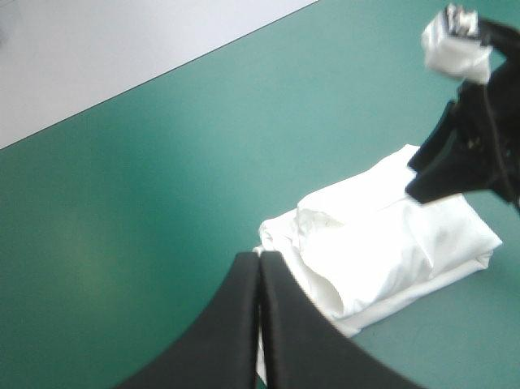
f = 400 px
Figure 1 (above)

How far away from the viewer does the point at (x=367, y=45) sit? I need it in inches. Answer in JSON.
{"result_in": 22.7}

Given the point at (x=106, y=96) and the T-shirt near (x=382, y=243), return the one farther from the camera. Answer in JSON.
{"result": "point at (x=106, y=96)"}

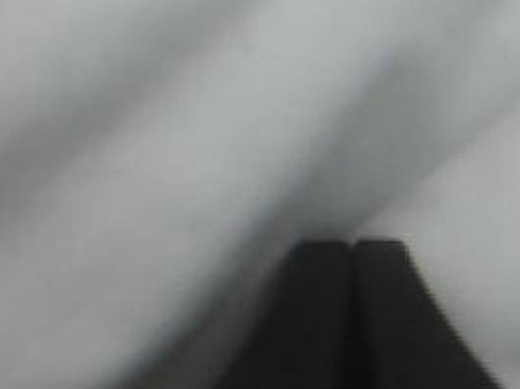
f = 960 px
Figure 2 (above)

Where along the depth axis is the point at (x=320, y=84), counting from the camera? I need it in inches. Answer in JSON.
{"result_in": 4.5}

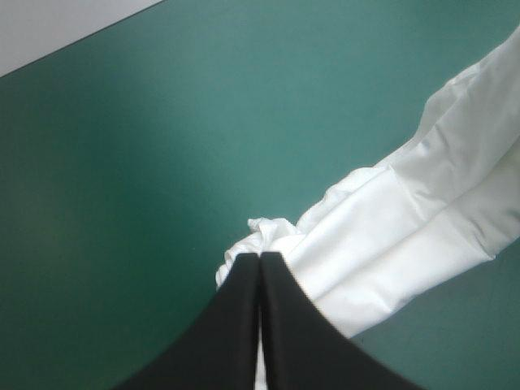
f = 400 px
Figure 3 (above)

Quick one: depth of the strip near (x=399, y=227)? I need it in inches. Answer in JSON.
{"result_in": 14.7}

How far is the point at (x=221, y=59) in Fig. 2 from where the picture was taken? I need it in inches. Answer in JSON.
{"result_in": 4.4}

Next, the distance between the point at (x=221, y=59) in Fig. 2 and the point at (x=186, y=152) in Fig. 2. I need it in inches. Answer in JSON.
{"result_in": 0.5}

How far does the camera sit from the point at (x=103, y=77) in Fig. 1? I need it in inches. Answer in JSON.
{"result_in": 24.7}

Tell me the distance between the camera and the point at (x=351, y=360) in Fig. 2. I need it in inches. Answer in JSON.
{"result_in": 4.0}

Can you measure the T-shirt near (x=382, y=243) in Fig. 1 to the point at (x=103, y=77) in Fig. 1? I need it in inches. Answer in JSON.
{"result_in": 18.9}

